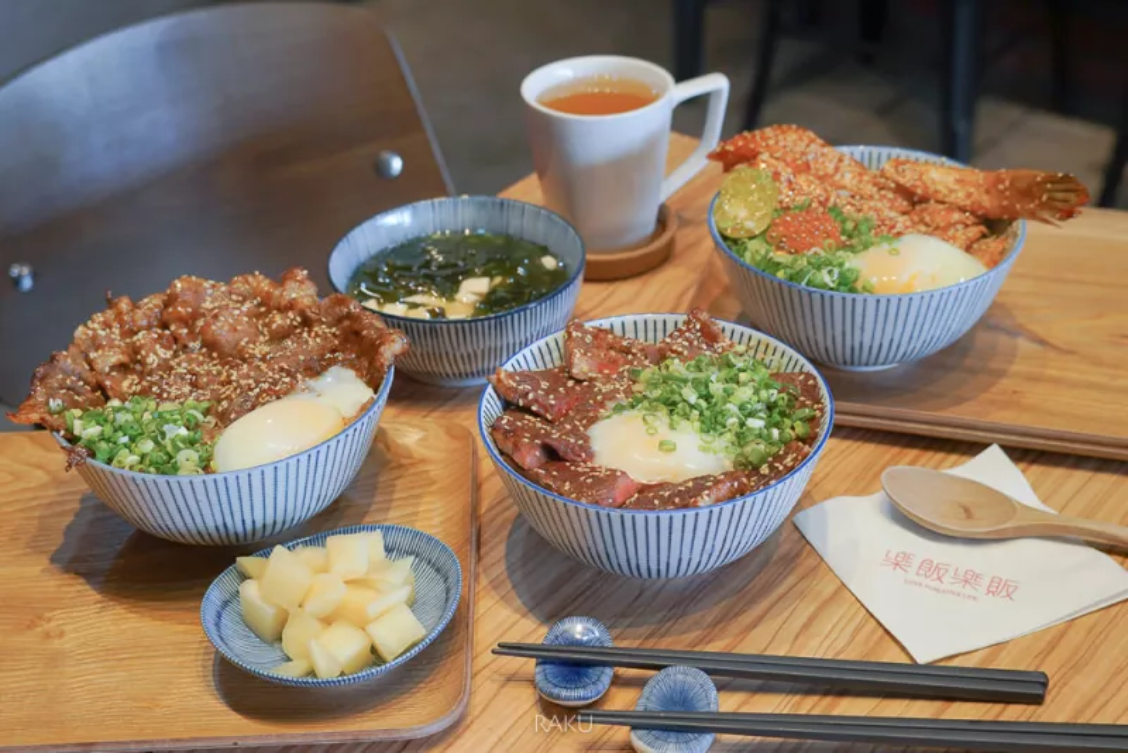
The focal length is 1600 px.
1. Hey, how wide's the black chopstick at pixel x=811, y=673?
roughly 8 millimeters
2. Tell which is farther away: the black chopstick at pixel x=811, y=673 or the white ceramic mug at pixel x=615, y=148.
the white ceramic mug
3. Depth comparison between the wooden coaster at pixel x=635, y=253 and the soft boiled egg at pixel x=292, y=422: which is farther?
the wooden coaster
